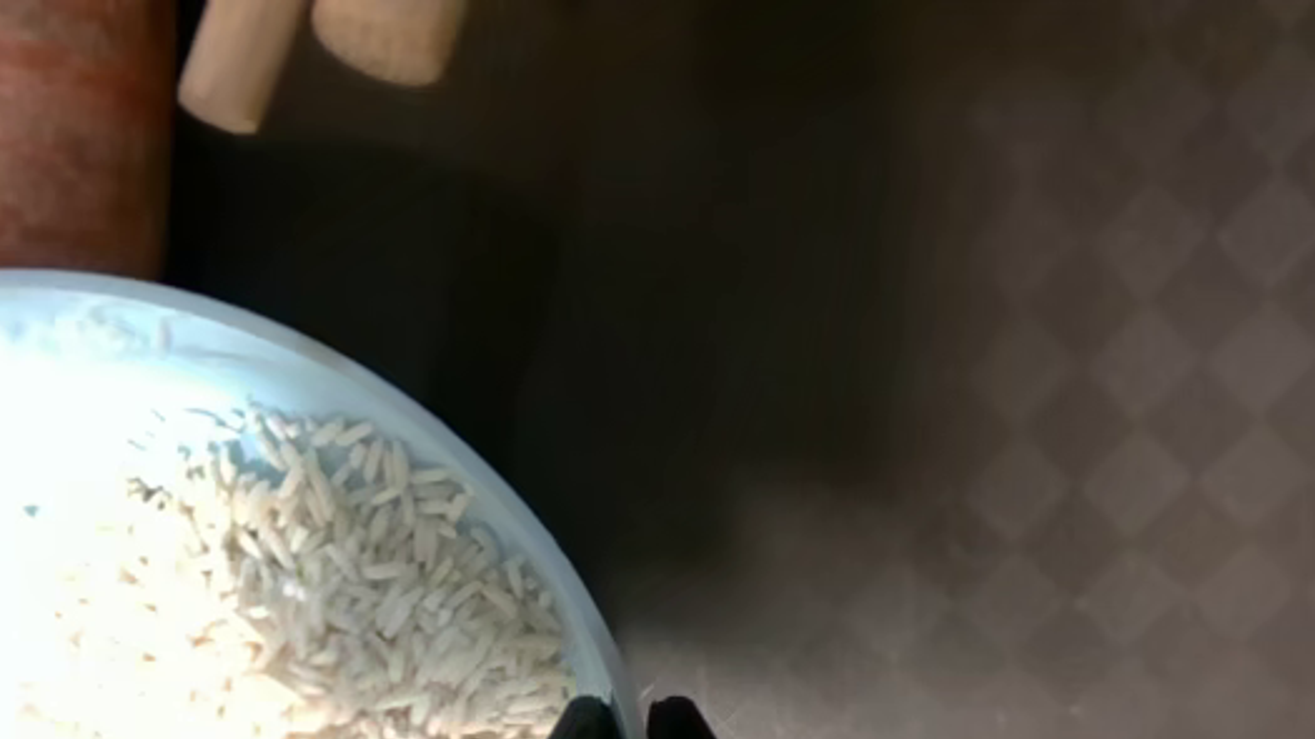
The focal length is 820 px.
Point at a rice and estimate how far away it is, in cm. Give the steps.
Position in the image: (284, 712)
Endpoints: (40, 655), (559, 652)
Apparent size = √((559 − 40)² + (655 − 652)²) = 519 px
Actual size ≈ 7.1 cm
Distance = focal length × actual size / apparent size = 820 × 7.1 / 519 = 11.2 cm
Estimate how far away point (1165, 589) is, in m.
0.12
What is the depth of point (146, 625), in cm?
10.9
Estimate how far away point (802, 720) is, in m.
0.12
